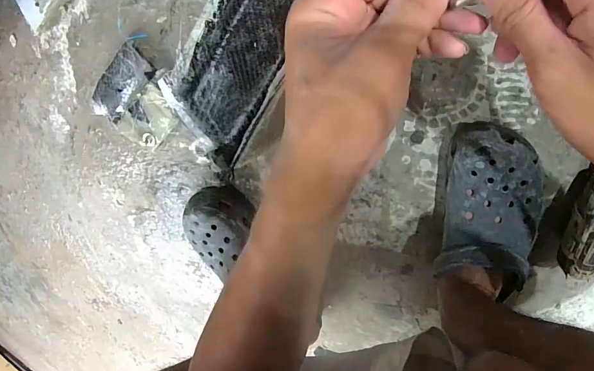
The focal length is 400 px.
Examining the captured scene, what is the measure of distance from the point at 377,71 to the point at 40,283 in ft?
3.456

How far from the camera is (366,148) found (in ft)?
0.617

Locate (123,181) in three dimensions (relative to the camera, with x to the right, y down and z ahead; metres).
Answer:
(-0.270, -0.013, 0.581)

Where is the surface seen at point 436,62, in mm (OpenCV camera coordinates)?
(139, -128, 370)

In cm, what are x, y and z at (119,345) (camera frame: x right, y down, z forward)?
(-47.7, 41.0, 91.6)

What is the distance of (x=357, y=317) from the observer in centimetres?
59.7

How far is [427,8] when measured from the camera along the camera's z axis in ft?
0.530

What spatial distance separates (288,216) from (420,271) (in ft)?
1.163

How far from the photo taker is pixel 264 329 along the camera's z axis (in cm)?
24.9

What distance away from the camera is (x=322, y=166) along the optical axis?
194mm

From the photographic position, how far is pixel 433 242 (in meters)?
0.484

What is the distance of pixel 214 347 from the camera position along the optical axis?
0.838 ft

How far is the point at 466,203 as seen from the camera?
38.4cm

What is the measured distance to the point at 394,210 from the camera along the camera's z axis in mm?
474

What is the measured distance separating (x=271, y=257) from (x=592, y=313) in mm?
527
